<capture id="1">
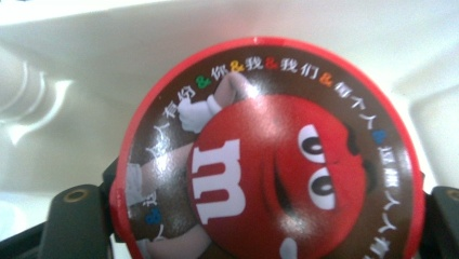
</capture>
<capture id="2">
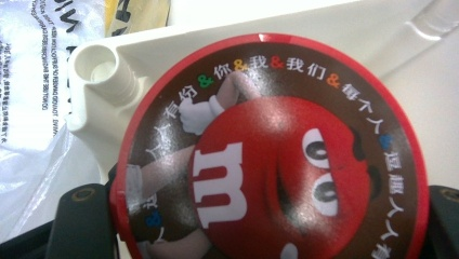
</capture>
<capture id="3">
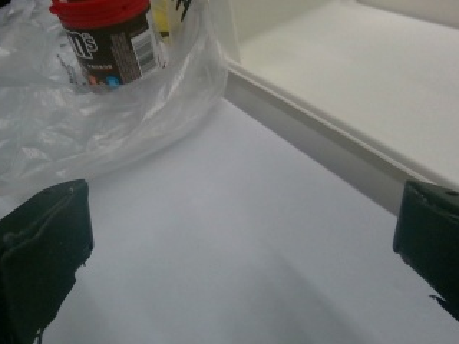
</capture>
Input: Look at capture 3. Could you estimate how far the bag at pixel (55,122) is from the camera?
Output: 175 millimetres.
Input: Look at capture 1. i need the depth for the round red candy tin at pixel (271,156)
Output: 48 millimetres.
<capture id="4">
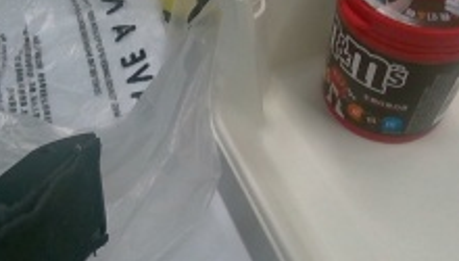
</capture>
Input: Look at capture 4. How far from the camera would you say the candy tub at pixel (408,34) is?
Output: 162 millimetres.
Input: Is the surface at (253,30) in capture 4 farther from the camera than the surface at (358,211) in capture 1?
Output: Yes.
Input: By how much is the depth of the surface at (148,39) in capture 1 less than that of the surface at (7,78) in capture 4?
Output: 185 millimetres.
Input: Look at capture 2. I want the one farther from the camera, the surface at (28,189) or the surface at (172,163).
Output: The surface at (28,189).
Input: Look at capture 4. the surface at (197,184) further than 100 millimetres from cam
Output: Yes.
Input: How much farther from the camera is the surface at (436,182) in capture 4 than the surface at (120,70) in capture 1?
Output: 130 millimetres.
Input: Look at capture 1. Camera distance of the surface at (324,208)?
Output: 46 millimetres.
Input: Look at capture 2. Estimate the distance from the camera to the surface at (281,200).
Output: 64 millimetres.
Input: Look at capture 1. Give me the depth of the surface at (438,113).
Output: 120 millimetres.
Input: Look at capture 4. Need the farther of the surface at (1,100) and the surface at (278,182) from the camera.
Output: The surface at (1,100).
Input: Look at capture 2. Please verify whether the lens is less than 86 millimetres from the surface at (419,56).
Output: No.
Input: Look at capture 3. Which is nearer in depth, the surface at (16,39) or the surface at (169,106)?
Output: The surface at (169,106).
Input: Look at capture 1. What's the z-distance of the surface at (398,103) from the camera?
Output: 131 millimetres.
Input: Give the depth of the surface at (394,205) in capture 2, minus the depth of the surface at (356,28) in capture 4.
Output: -112 millimetres.
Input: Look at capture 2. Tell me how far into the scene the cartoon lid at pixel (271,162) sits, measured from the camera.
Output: 65 millimetres.
